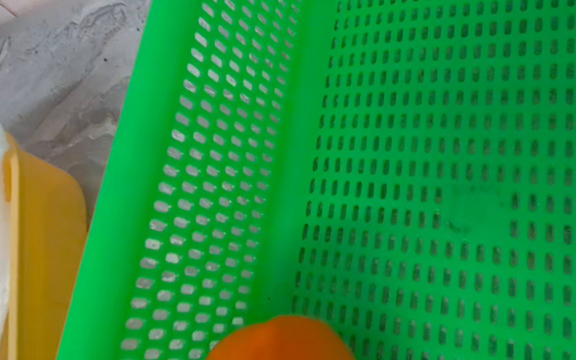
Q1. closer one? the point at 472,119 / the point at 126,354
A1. point at 126,354

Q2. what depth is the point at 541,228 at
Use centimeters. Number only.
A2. 19

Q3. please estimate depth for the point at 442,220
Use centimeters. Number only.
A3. 21

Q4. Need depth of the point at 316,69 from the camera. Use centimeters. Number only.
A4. 25

